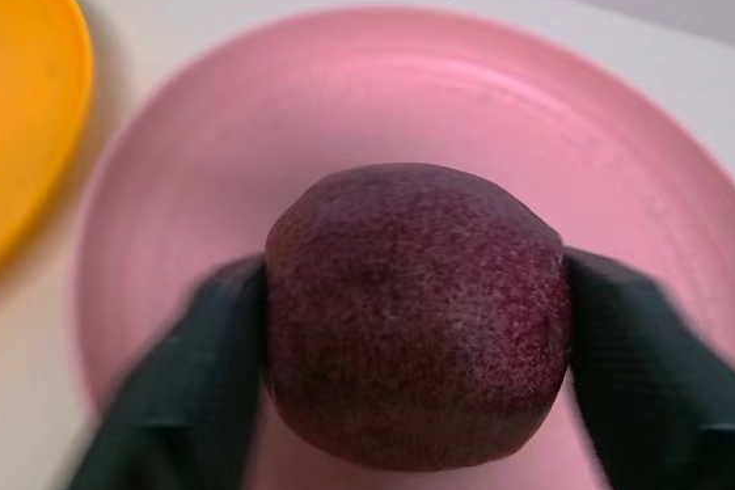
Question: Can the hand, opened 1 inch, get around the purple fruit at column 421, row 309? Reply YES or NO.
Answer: NO.

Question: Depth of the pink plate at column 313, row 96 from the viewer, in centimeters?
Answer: 18.6

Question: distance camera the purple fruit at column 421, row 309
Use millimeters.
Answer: 77

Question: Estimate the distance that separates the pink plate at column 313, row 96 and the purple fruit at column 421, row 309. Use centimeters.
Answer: 12.8

